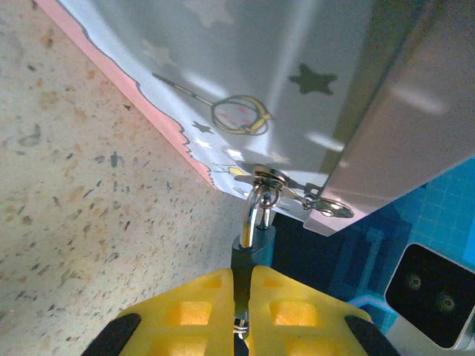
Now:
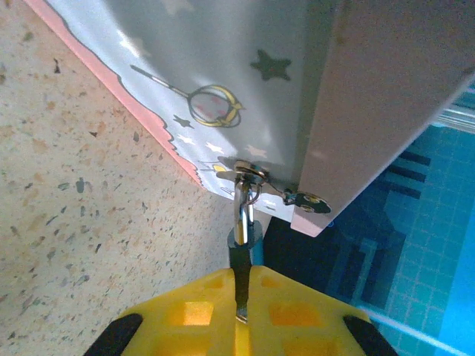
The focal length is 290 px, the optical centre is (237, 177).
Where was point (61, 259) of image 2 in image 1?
[96, 234]
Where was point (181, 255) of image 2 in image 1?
[198, 239]
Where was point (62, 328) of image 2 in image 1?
[94, 303]
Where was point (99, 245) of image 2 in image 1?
[128, 222]
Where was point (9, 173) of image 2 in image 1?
[53, 141]
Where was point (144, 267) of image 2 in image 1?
[166, 248]
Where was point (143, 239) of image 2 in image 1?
[166, 220]
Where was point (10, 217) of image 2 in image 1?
[53, 187]
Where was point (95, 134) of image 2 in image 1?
[128, 107]
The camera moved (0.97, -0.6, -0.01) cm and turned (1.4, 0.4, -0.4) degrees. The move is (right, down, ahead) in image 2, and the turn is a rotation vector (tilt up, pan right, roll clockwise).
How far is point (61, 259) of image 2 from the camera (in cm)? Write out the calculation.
In image 1: (96, 234)
Lens distortion: small
Without the rotation = (96, 234) rotated by (-1.4, -0.4, 0.4) degrees = (92, 241)
Shift in x = 92 - 61 = 31 px
Pixels from centre = 92 - 237 = -145 px
Depth = (focal length * move right - pixels from centre * move ahead) / shift = (290 * 0.97 - (-145) * (-0.01)) / 31 = (281.3 - 1.45) / 31 = 279.85 / 31 = 9.0 cm
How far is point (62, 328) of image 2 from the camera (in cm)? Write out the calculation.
In image 1: (94, 303)
Lens distortion: small
Without the rotation = (94, 303) rotated by (-1.4, -0.4, 0.4) degrees = (89, 311)
Shift in x = 89 - 62 = 27 px
Pixels from centre = 89 - 237 = -148 px
Depth = (focal length * move right - pixels from centre * move ahead) / shift = (290 * 0.97 - (-148) * (-0.01)) / 27 = (281.3 - 1.48) / 27 = 279.82 / 27 = 10.4 cm
